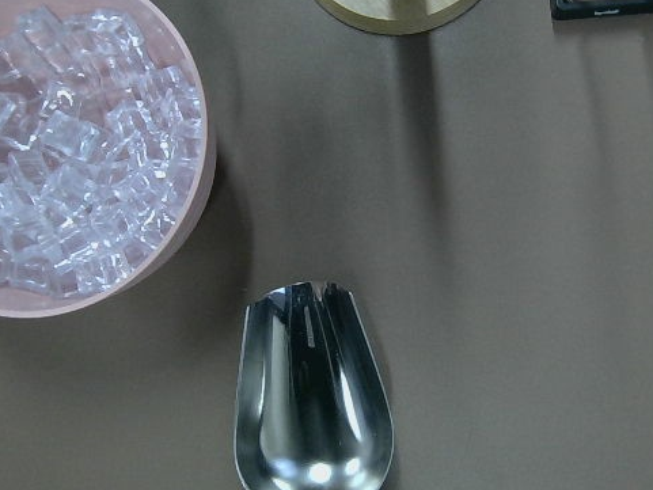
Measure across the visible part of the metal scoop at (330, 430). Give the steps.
Real size ~ 9.7 cm
Edge pixels: (235, 430), (393, 430)
Apparent size = 393 - 235 = 158 px
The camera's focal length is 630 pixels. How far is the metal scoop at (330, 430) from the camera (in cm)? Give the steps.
Distance from the camera = focal length * real size / apparent size = 630 * 9.7 / 158 = 38.7 cm
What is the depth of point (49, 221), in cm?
37.8
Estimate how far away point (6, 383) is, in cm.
43.7
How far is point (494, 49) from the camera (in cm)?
42.6
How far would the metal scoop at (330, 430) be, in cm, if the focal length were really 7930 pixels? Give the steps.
Distance from the camera = focal length * real size / apparent size = 7930 * 9.7 / 158 = 486.8 cm
